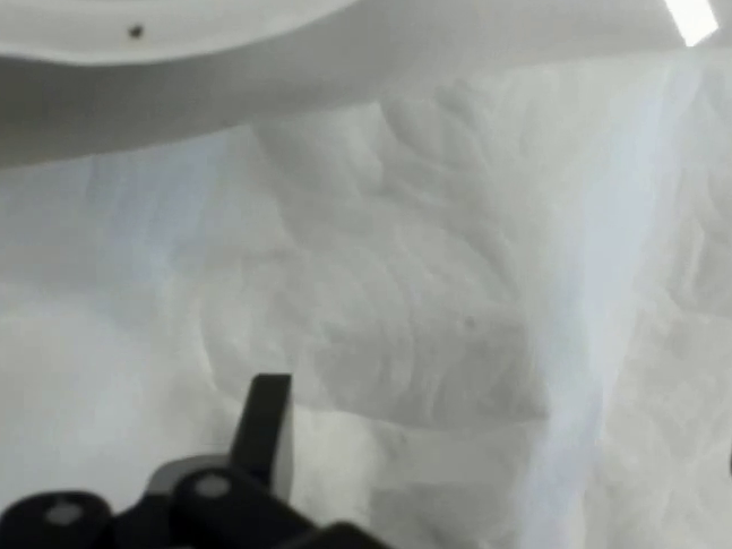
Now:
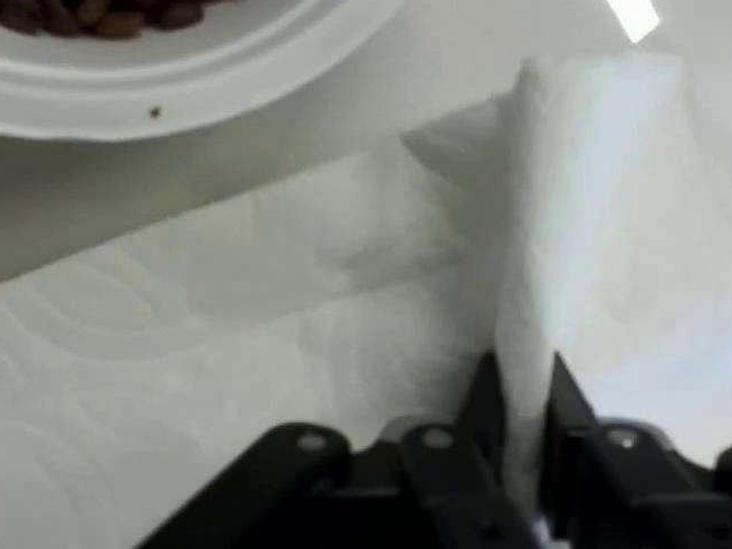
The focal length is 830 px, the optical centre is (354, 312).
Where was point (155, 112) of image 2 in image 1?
[136, 32]
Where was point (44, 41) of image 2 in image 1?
out of view
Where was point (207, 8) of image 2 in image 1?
out of view
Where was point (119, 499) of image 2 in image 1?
hidden
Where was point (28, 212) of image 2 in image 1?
out of view
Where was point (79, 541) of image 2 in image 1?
out of view
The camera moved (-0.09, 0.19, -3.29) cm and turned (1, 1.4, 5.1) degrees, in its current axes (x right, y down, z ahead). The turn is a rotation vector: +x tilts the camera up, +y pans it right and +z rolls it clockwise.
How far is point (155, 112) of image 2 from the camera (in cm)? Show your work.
Match in image 1: (136, 32)
Lens distortion: small
Corrected for the turn = (136, 32) rotated by (-1, -1.4, -5.1) degrees = (92, 67)
Disparity in x = 92 - 155 = -63 px
Pixels from centre = 92 - 354 = -262 px
Depth = (focal length * move right - pixels from centre * move ahead) / disparity = (830 * (-0.09) - (-262) * (-3.29)) / (-63) = (-74.7 - 861.98) / (-63) = -936.68 / (-63) = 14.9 cm
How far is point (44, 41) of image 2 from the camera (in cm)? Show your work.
Match in image 1: out of view, so can't triangulate
Depth: about 16.9 cm
